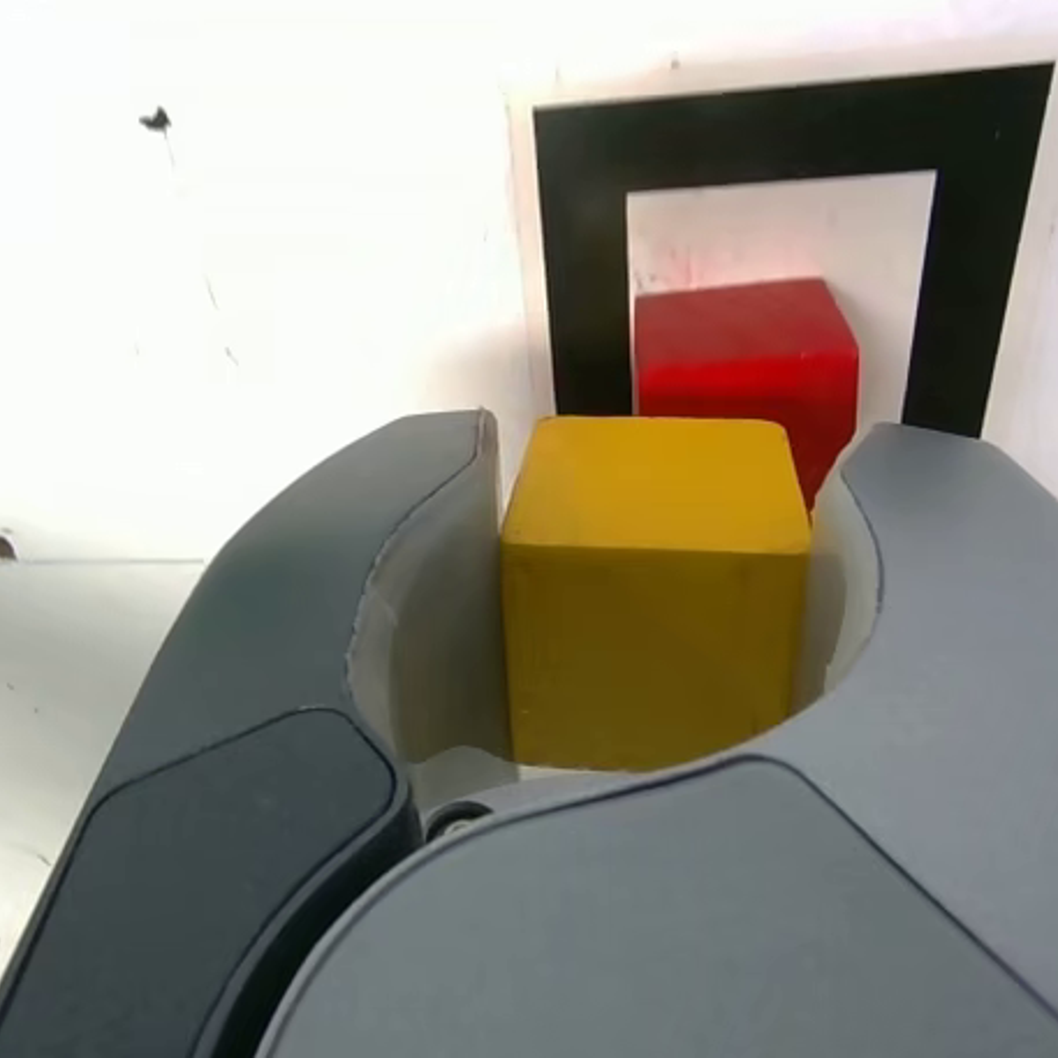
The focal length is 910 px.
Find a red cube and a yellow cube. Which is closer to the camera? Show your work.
Red cube: at (765, 350), depth ~ 16.6 cm
Yellow cube: at (616, 647), depth ~ 12.3 cm
Comparison: 12.3 < 16.6
Closer to the camera: yellow cube
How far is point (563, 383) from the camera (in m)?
0.212
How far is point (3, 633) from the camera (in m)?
0.279
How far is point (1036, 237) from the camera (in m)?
0.182
